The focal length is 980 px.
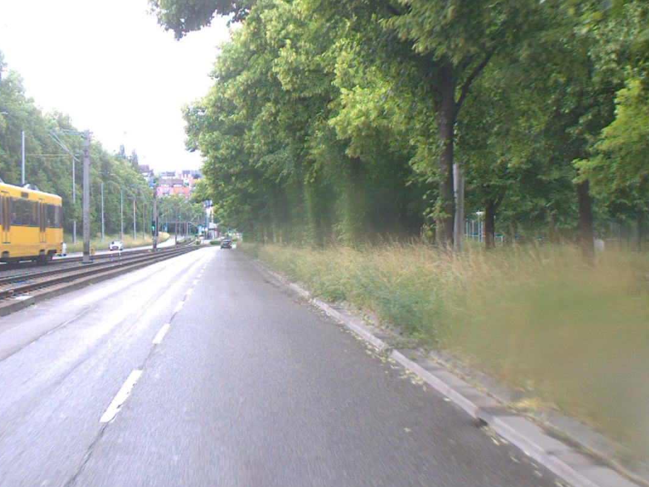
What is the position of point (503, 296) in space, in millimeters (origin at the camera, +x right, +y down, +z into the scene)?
(1888, 533, 10547)

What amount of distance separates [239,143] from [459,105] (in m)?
30.6

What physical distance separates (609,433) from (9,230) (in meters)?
37.1

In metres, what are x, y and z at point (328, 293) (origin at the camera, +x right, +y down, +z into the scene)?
(0.07, 1.06, 22.19)

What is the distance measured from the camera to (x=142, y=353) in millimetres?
12532

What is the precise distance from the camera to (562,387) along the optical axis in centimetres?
809

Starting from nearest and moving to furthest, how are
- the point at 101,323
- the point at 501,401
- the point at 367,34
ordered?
the point at 501,401
the point at 101,323
the point at 367,34

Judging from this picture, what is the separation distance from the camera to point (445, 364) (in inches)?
440

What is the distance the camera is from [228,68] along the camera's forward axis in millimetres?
27637

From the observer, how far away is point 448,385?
9.86 meters

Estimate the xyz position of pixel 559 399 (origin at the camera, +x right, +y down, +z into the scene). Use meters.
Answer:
(1.82, 1.16, 7.78)

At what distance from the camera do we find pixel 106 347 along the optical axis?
43.2ft

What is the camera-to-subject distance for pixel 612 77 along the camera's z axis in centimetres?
2377

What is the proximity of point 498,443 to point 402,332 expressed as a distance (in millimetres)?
5814

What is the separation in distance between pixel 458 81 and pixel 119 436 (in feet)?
47.0

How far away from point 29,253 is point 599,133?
1116 inches

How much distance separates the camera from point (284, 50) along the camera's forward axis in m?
25.1

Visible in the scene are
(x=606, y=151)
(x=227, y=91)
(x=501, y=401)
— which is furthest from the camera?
(x=227, y=91)

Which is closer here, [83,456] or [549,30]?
[83,456]

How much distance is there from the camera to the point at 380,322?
15779 mm

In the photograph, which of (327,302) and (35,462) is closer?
(35,462)

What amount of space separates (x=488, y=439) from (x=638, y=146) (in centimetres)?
1482

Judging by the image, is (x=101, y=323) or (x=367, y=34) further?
(x=367, y=34)
